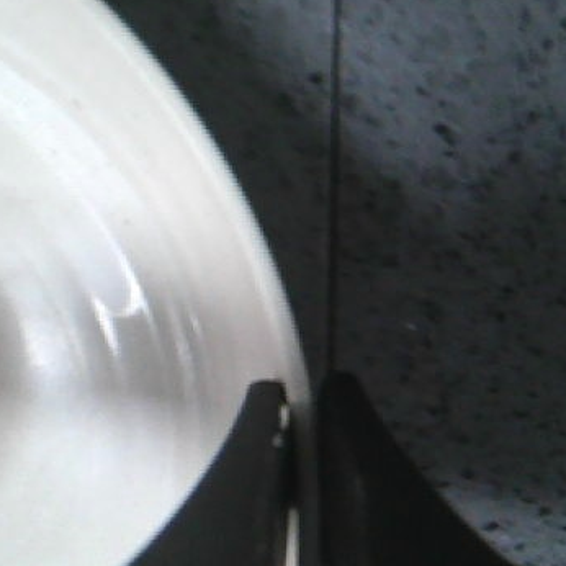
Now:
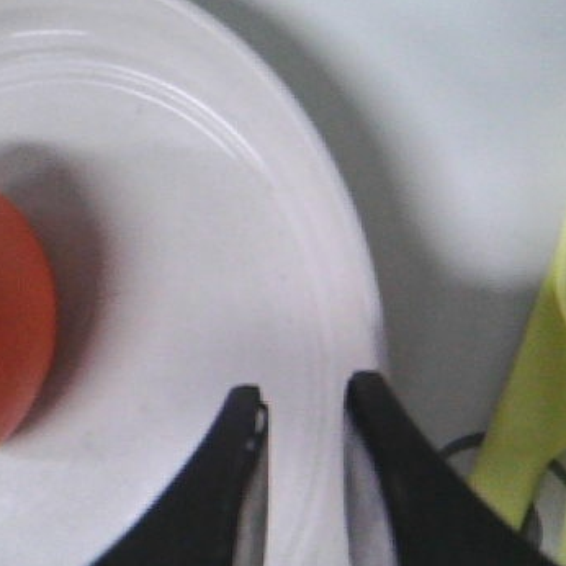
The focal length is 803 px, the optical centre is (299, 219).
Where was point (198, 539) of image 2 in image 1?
on the gripper
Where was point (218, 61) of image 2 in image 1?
out of view
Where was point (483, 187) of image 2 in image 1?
out of view
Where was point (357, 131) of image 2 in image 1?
out of view
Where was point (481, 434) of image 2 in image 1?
out of view
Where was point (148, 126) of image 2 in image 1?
out of view
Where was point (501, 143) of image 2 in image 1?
out of view
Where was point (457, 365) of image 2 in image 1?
out of view
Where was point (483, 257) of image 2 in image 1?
out of view
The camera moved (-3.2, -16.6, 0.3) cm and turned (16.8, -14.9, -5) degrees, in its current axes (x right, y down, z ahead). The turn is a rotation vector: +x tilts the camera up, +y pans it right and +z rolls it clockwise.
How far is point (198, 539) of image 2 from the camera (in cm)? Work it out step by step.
In image 1: it moves with the camera, so can't triangulate
Estimated depth ≈ 7.5 cm
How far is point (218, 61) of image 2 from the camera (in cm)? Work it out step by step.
In image 1: out of view, so can't triangulate
Estimated depth ≈ 19.7 cm
